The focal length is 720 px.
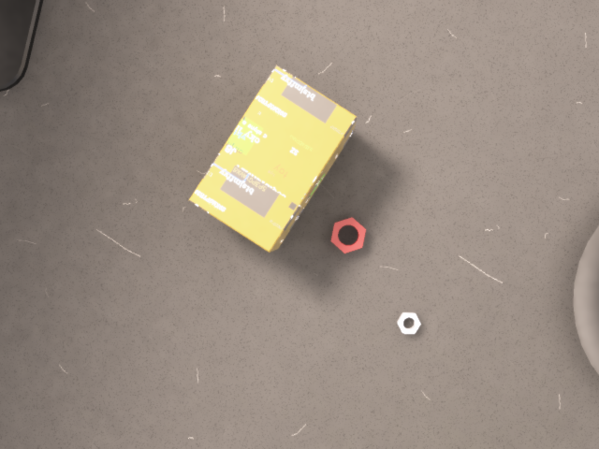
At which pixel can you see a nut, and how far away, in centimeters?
(358,240), 57.9 centimeters

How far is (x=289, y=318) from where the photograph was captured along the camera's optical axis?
0.59 metres

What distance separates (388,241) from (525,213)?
4.52 inches

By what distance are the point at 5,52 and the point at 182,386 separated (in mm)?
307

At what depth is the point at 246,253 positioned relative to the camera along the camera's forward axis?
0.60 metres

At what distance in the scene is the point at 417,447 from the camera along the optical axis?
0.59 meters

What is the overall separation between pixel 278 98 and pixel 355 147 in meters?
0.10

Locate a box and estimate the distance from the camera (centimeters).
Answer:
[274, 160], 51.4 centimeters

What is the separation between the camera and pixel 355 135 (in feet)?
1.95

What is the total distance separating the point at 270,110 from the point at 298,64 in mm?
98

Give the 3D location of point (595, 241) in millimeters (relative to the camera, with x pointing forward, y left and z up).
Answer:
(566, -236, -14)

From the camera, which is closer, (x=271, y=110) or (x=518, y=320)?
(x=271, y=110)

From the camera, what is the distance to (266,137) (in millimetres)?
514

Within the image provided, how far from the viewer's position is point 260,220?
20.26 inches

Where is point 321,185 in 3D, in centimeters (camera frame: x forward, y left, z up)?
(59.4, -1.8, 3.2)

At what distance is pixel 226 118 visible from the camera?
0.60 metres

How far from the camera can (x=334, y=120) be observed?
51.2 cm
